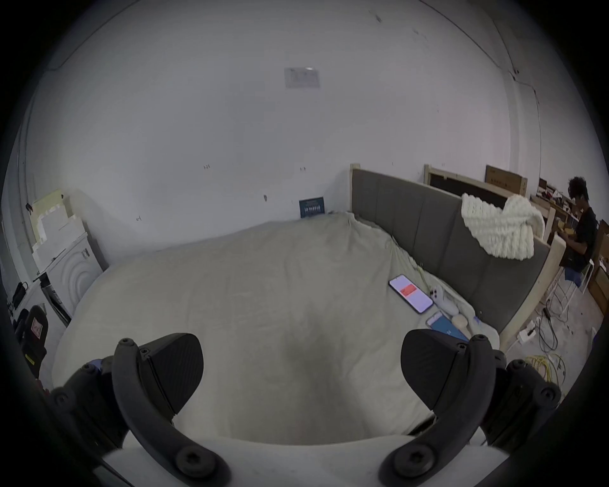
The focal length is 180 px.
Measured from the camera, point (413, 106) is 104.1 centimeters away.
The z-distance from the camera to point (332, 94) is 92.2 centimeters.
The depth at point (333, 386) is 33.0 centimeters.
Ranking point (225, 217) and point (369, 277) by depth, the farther comes out as point (225, 217).
